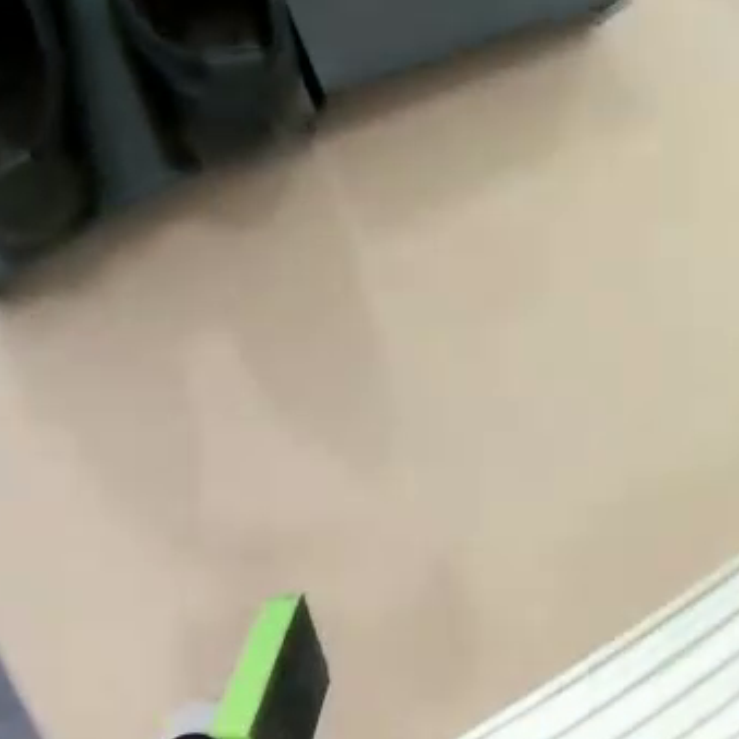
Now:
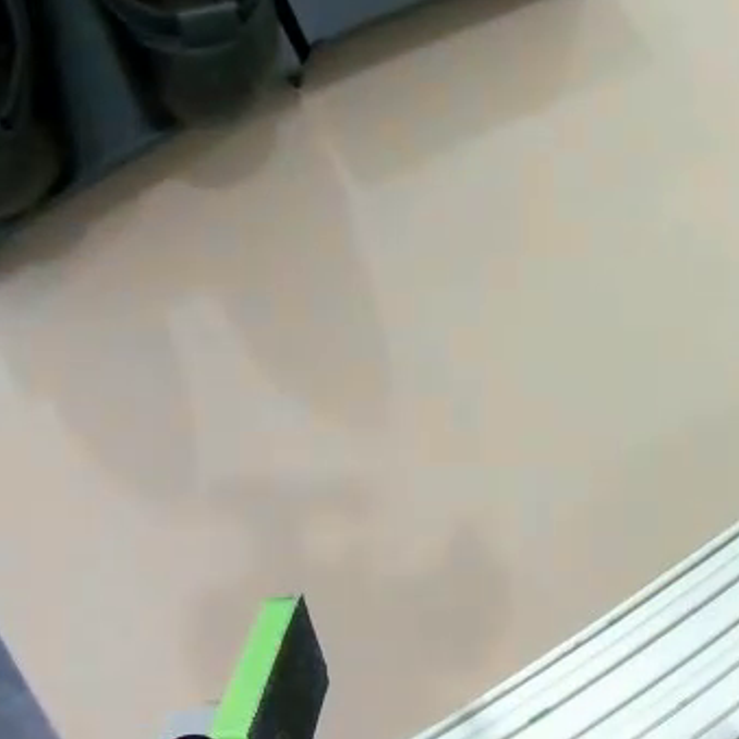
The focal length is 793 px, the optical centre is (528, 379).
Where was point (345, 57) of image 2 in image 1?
[357, 108]
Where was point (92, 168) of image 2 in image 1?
[113, 204]
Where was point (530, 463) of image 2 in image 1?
[523, 503]
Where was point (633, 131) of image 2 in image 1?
[628, 187]
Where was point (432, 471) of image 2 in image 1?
[429, 509]
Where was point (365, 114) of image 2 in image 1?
[373, 162]
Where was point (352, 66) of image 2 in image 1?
[361, 115]
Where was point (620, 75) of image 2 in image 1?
[617, 132]
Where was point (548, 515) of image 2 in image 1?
[539, 554]
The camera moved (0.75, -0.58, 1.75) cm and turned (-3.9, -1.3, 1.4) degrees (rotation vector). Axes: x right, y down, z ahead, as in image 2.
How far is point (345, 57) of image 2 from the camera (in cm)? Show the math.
Same point in image 1: (357, 108)
Lens distortion: too large to triangulate
Estimated depth ≈ 44.7 cm
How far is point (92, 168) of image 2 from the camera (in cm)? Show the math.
Same point in image 1: (113, 204)
Lens distortion: too large to triangulate
Estimated depth ≈ 34.5 cm
